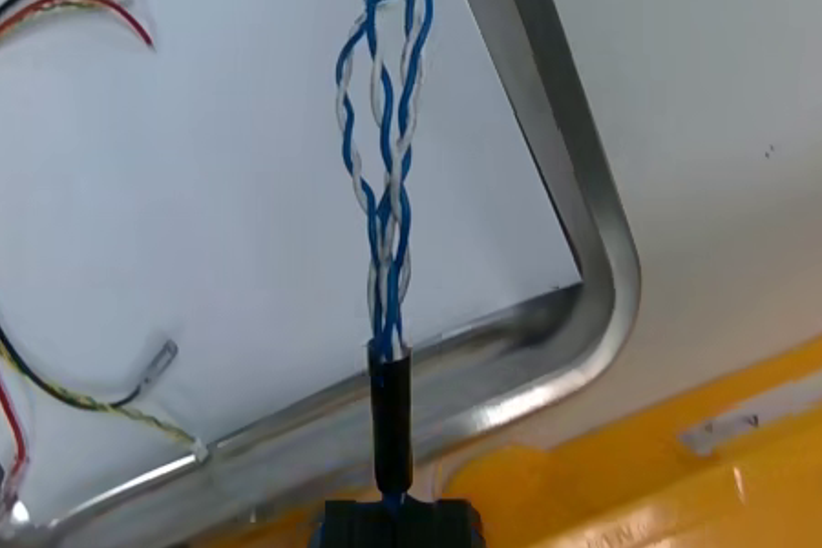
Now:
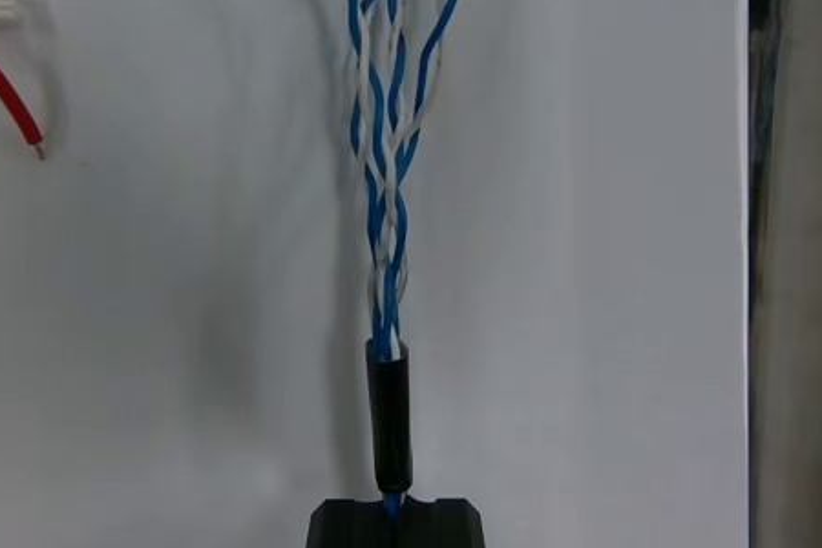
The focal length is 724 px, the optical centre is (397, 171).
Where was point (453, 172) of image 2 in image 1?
[324, 15]
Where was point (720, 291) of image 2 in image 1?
[475, 39]
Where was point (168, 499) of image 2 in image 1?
[246, 198]
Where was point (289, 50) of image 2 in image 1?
out of view
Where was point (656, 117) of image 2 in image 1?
out of view
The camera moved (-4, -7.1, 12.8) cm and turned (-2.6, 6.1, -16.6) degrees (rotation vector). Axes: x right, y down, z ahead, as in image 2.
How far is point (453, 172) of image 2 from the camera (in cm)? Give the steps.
Match in image 1: (324, 15)
Lens distortion: small
Without the rotation = (324, 15) rotated by (2.6, -6.1, 16.6) degrees = (299, -48)
Disparity in y = -48 - 172 = -220 px
Pixels from centre = -48 - 171 = -219 px
Depth = (focal length * move down - pixels from centre * move ahead) / disparity = (724 * (-7.1) - (-219) * 12.8) / (-220) = (-5140.4 - (-2803.2)) / (-220) = -2337.2 / (-220) = 10.6 cm
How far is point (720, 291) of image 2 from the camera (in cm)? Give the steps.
Match in image 1: (475, 39)
Lens distortion: small
Without the rotation = (475, 39) rotated by (2.6, -6.1, 16.6) degrees = (438, 23)
Disparity in x = 438 - 720 = -282 px
Pixels from centre = 438 - 397 = 41 px
Depth = (focal length * move right - pixels from centre * move ahead) / disparity = (724 * (-4) - 41 * 12.8) / (-282) = (-2896 - 524.8) / (-282) = -3420.8 / (-282) = 12.1 cm
